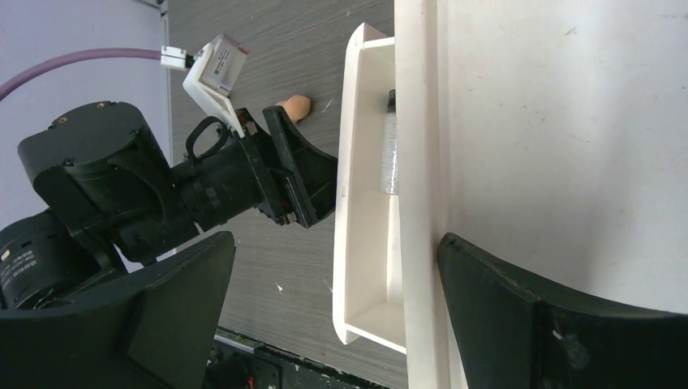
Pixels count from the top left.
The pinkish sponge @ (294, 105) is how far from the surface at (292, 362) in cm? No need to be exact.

Approx. 39 centimeters

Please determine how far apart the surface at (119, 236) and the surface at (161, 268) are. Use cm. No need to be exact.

Approx. 18 centimeters

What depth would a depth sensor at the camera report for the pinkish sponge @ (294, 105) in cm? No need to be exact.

Approx. 49 centimeters

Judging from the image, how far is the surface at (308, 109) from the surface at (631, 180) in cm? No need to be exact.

Approx. 41 centimeters

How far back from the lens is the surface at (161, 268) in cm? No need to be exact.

Approx. 10 centimeters

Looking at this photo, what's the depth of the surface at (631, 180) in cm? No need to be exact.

Approx. 14 centimeters

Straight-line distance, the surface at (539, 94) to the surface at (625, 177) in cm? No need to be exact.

Approx. 5 centimeters

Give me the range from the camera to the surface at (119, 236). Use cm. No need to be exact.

Approx. 24 centimeters

